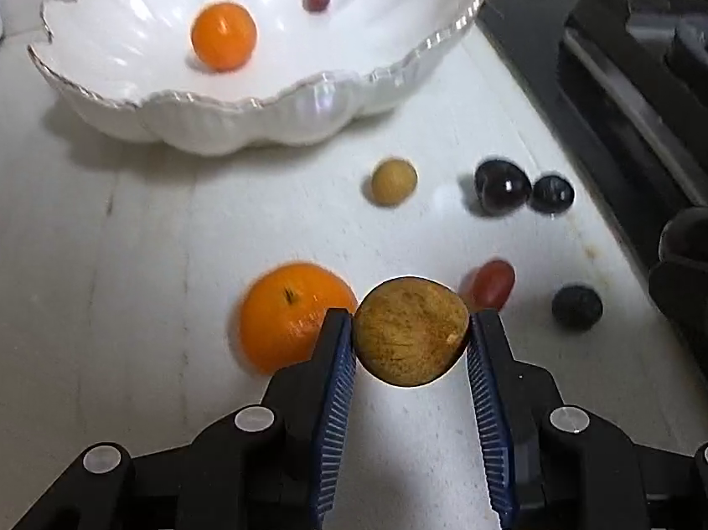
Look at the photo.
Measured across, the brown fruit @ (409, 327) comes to 0.025m.
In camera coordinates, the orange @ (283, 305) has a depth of 0.171m.
